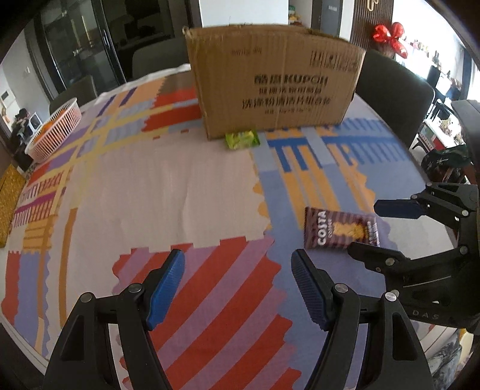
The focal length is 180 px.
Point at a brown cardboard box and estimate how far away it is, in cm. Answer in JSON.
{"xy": [260, 76], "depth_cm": 17.5}
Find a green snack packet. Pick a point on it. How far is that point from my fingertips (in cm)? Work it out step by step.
Where the fingertips would meet: at (237, 252), depth ≈ 13.1 cm
Green snack packet: at (242, 140), depth ≈ 23.5 cm
Ahead = object depth - fingertip depth = 23.5 - 13.1 = 10.4 cm
Right of the fingertips ≈ 0.6 cm
Down from the fingertips ≈ -11.9 cm
Distance = √(ahead² + right² + down²) = √(10.4² + 0.6² + (-11.9)²) = 15.8 cm
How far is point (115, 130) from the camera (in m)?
0.307
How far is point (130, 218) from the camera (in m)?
0.197
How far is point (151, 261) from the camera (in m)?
0.171
